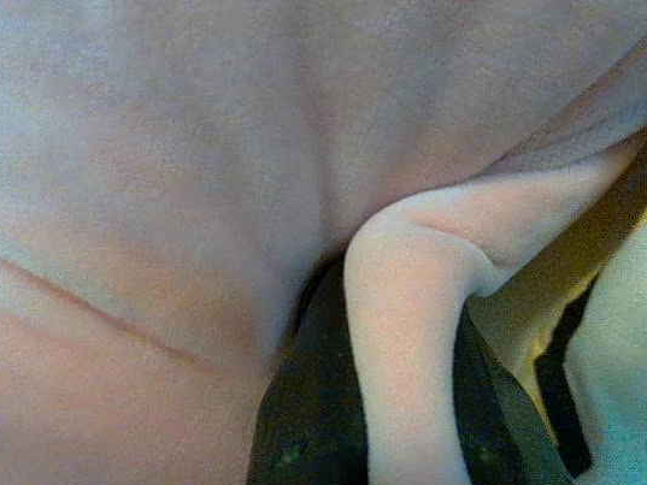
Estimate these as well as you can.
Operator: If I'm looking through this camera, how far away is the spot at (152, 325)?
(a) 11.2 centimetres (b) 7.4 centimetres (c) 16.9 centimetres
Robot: (b)
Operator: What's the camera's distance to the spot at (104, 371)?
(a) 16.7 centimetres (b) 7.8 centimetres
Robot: (b)
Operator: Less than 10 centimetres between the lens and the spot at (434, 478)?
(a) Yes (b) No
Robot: (a)
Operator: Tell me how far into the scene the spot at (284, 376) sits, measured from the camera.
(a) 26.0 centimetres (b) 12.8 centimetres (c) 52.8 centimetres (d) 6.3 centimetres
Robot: (d)
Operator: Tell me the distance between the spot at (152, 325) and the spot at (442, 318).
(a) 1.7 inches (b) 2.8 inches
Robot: (a)
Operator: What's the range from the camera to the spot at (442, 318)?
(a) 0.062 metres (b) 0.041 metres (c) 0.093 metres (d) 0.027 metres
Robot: (a)
